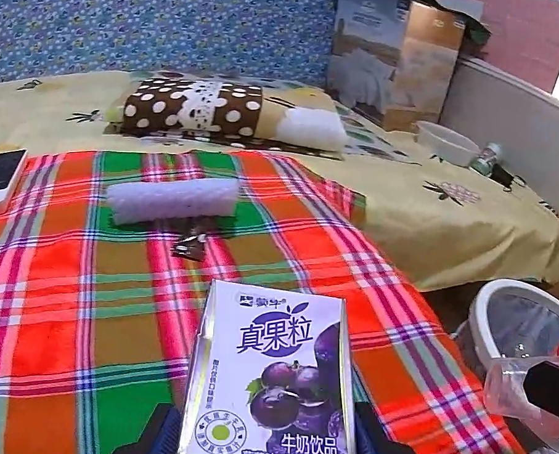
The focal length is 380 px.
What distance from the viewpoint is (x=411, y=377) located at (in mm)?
234

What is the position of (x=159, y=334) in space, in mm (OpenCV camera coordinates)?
(-74, 64, 219)

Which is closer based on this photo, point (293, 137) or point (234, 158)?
point (234, 158)

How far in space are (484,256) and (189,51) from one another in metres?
1.183

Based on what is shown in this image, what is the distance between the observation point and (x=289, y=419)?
0.096 metres

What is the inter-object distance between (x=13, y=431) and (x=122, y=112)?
696 millimetres

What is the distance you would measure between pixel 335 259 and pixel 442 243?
512mm

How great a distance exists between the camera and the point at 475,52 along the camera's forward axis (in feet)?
4.150

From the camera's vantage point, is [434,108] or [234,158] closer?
[234,158]

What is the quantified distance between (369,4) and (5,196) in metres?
1.294

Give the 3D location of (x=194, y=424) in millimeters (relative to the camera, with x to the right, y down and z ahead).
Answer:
(-23, 52, 90)

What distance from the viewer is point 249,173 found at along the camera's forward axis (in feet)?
1.430

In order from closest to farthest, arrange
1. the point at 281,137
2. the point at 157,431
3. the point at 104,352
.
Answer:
the point at 157,431 < the point at 104,352 < the point at 281,137

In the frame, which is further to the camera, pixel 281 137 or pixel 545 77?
pixel 545 77

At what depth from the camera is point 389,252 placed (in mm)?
701

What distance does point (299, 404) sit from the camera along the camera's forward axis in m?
0.101

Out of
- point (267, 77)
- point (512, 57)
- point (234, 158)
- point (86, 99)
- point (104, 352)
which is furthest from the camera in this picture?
point (267, 77)

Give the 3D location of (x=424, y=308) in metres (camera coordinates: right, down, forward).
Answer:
(0.123, 0.064, 0.298)

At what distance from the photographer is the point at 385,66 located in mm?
1194

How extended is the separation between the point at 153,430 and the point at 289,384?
4.3 centimetres

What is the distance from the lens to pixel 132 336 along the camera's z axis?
21.3 cm

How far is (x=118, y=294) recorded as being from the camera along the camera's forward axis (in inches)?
9.44

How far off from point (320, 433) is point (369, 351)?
0.530 ft
